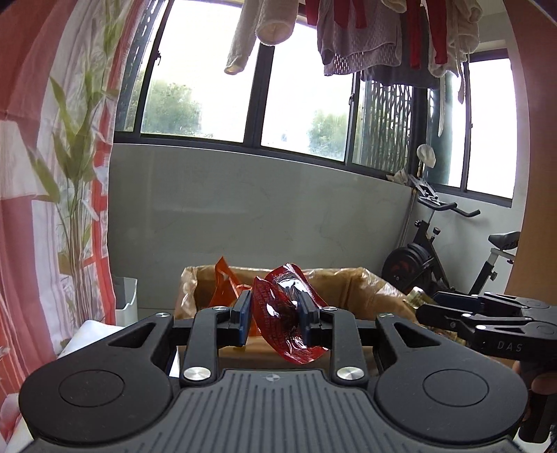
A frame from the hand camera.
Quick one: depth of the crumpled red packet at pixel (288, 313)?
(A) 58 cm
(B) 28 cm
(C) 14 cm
C

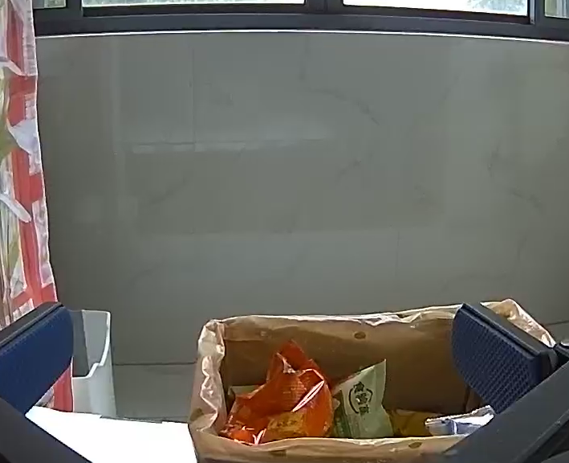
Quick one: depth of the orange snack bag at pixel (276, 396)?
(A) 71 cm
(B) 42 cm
B

